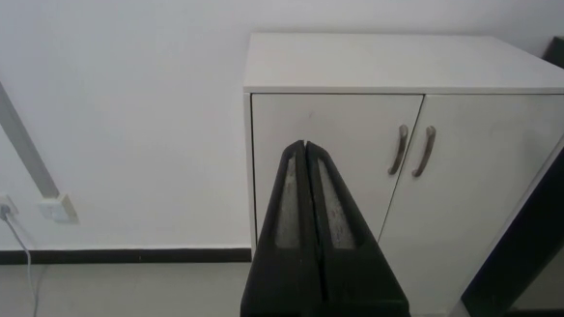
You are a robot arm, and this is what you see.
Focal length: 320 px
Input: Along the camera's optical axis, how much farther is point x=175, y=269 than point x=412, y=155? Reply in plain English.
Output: by 18.6 inches
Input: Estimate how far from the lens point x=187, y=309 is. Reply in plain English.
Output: Point x=187, y=309 sits about 33.3 inches away.
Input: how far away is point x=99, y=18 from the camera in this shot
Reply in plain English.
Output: Looks like 21.9 inches.
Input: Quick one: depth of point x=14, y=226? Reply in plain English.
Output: Around 32.9 inches.
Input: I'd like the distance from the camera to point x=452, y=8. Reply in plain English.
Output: Point x=452, y=8 sits about 22.8 inches away.
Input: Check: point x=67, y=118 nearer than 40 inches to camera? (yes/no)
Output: Yes
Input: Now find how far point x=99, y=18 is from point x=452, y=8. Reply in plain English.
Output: About 24.6 inches, straight-line.
